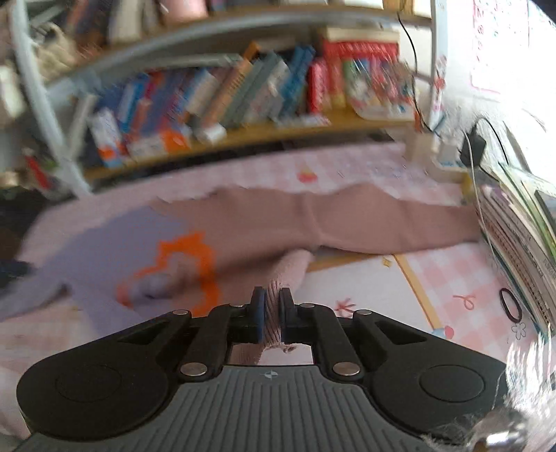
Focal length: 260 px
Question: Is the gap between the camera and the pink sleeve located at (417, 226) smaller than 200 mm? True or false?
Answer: False.

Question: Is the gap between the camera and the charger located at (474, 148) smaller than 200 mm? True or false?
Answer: False.

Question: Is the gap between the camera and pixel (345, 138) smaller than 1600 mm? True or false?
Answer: True.

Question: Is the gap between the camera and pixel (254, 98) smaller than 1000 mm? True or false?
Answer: True.

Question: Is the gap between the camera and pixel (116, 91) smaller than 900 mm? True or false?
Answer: True.

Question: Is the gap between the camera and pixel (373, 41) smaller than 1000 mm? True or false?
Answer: True.

